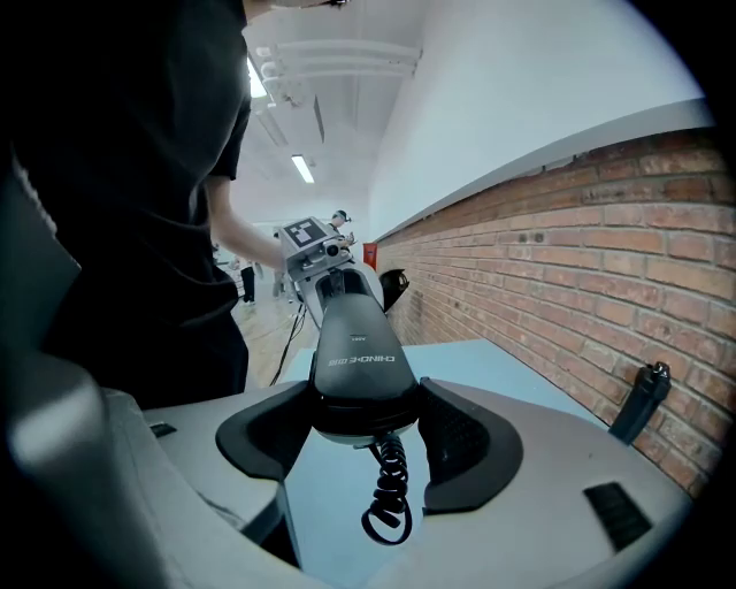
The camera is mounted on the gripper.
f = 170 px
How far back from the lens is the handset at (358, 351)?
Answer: about 0.11 m
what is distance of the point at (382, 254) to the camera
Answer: about 3.24 m
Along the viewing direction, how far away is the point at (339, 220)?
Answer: about 2.46 m
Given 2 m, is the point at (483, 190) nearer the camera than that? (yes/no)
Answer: yes
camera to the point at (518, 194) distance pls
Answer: about 0.47 m
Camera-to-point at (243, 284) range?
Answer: about 3.89 m
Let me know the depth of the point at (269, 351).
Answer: about 2.10 m
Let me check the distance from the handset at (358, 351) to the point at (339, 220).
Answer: about 2.66 m
